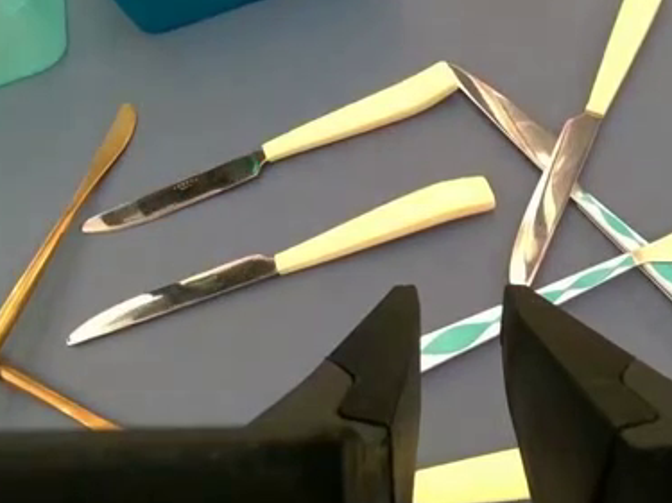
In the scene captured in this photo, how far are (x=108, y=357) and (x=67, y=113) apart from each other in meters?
0.17

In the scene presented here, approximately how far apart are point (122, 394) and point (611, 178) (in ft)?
0.82

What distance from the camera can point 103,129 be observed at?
0.36 meters

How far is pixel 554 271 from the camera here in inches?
10.10

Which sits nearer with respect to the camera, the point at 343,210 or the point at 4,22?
the point at 343,210

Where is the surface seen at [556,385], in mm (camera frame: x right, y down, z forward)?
(29, 18, 74)

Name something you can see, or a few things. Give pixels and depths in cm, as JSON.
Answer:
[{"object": "yellow-handled knife", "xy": [282, 260], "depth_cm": 28.7}]

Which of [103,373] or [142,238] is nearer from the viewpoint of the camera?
[103,373]

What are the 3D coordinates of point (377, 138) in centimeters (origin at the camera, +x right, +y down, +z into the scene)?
(2.3, -6.1, 31.3)

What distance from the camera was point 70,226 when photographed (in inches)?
13.14

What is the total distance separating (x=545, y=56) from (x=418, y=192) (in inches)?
4.59

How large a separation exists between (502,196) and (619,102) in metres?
0.08

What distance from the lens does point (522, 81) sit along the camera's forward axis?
1.013 feet

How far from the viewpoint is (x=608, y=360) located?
0.07m

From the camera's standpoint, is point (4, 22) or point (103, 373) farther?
point (4, 22)

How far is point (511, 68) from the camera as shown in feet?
1.03

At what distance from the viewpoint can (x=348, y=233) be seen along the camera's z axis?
282 millimetres

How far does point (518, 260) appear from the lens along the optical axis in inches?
10.19
